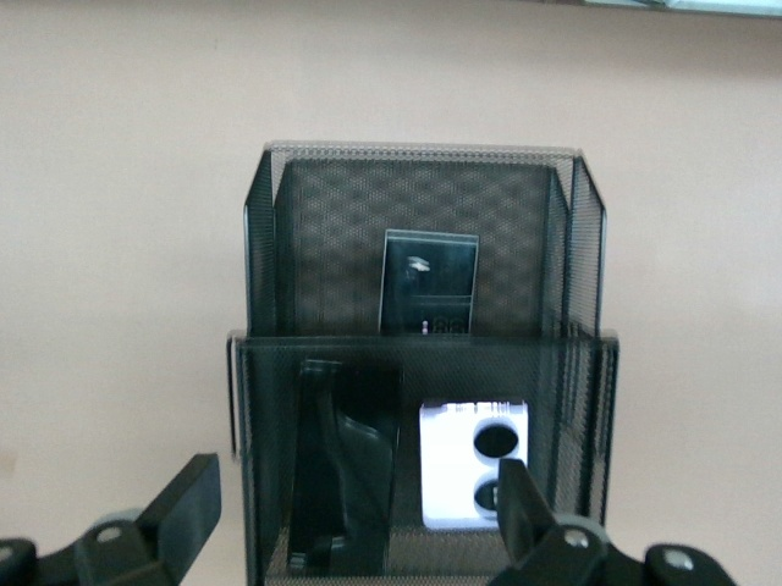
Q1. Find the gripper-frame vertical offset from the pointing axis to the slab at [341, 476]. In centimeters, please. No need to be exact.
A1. Down: 10 centimeters

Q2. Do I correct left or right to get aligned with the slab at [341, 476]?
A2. Left

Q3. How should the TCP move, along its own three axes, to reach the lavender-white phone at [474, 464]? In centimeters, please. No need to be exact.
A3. Right: 7 centimeters, then down: 8 centimeters, then forward: 16 centimeters

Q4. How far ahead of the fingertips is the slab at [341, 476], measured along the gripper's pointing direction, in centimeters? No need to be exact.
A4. 18 centimeters

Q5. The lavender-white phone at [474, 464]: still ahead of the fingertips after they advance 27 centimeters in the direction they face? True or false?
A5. False

